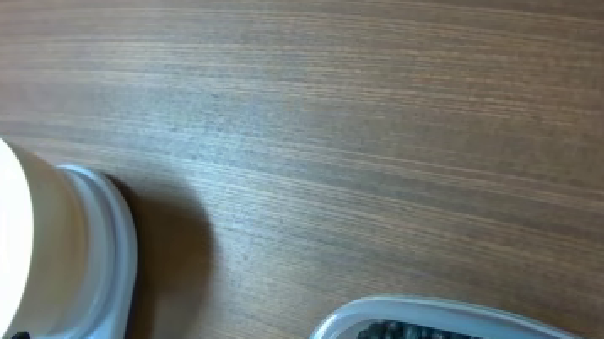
Prompt: how far apart point (258, 169) and point (107, 162)
[A] 235 mm
[B] 146 mm
Response: B

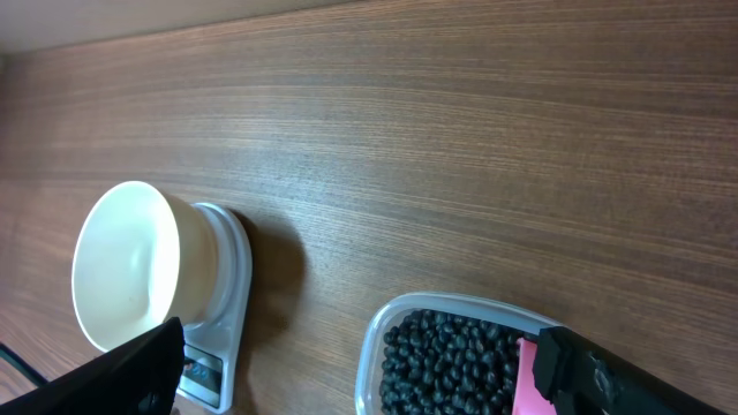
Prompt: how far apart point (83, 383) and point (683, 60)
[A] 381 mm
[B] 810 mm
Response: A

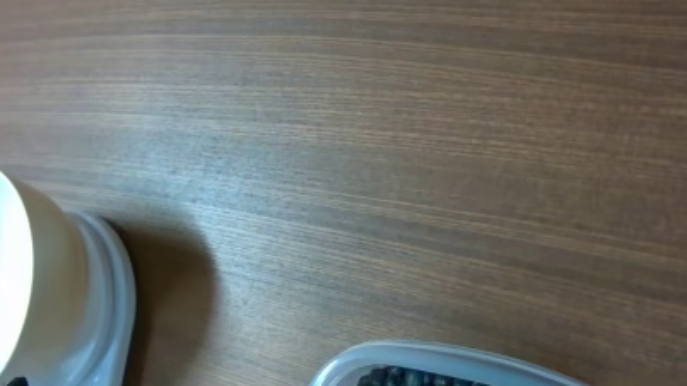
Prompt: how far apart point (168, 217) and point (581, 269)
[A] 282 mm
[B] 600 mm
[C] 412 mm
[D] 875 mm
Response: A

